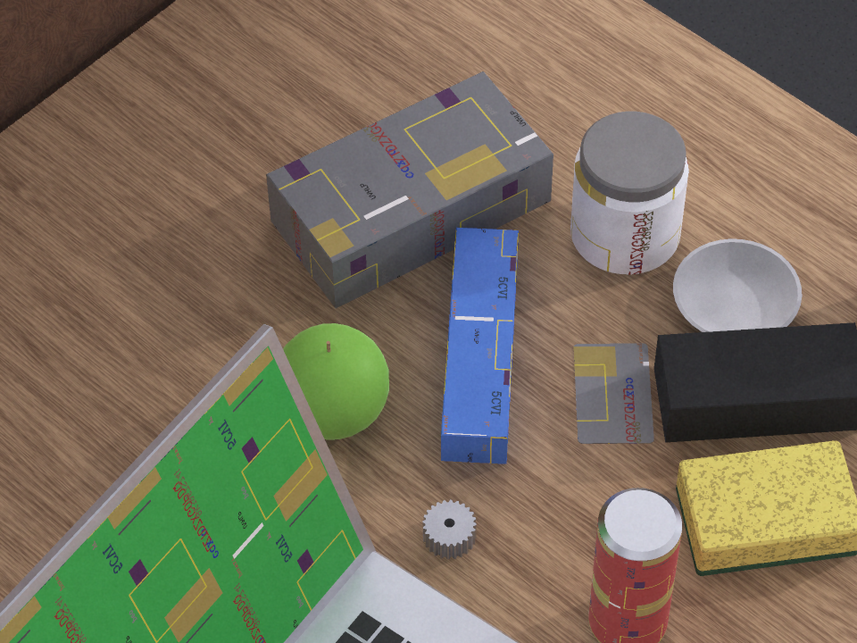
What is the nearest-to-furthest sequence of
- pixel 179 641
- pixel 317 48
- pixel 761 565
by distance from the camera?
pixel 179 641, pixel 761 565, pixel 317 48

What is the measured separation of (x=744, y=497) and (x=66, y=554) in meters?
0.481

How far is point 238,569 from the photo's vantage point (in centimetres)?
150.3

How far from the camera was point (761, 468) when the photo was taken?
5.299 ft

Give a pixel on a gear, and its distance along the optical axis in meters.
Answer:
[449,530], 1.609 meters

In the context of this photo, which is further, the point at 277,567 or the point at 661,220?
the point at 661,220

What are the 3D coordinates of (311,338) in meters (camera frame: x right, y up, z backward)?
(-0.081, -0.012, -1.635)

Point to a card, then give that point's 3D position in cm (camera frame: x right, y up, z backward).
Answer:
(613, 394), at (13.3, -5.2, -169.3)

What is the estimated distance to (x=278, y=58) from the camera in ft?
6.184

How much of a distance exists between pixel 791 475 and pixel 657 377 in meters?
0.132

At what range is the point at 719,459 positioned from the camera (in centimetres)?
162.0

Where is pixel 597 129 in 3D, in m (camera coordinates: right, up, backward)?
(0.123, 0.139, -1.707)

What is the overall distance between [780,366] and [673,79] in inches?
12.37

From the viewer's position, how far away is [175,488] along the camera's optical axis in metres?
1.438

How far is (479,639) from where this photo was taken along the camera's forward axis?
5.139 ft

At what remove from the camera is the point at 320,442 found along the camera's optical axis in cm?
153.4

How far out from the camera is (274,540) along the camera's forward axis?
1.523 m

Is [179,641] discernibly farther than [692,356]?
No

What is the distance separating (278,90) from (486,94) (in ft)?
0.596
